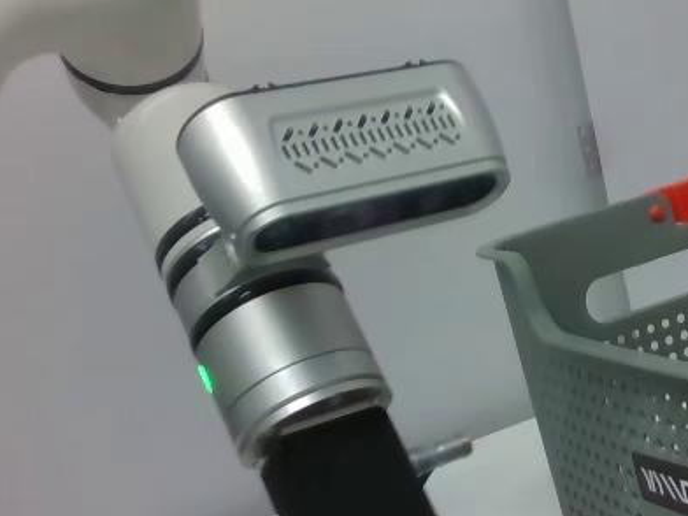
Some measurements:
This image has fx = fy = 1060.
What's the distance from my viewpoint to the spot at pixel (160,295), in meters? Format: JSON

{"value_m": 0.852}

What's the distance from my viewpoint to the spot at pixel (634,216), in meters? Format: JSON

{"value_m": 0.598}

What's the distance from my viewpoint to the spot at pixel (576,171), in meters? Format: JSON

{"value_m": 0.932}

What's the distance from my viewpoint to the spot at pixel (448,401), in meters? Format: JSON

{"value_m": 0.924}

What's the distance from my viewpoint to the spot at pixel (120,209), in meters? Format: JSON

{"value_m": 0.836}

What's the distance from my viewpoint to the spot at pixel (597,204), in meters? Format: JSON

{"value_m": 0.938}

